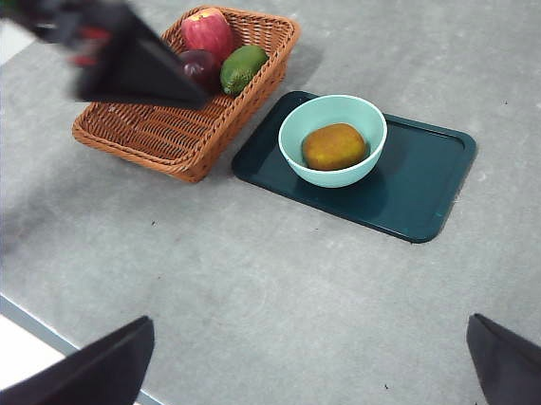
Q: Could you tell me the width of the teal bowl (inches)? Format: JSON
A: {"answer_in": 4.6}
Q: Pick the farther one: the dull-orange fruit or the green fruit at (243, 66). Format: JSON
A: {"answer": "green fruit"}
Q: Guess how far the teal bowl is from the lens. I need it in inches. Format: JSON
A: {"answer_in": 20.0}
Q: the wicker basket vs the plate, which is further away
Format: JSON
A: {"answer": "wicker basket"}
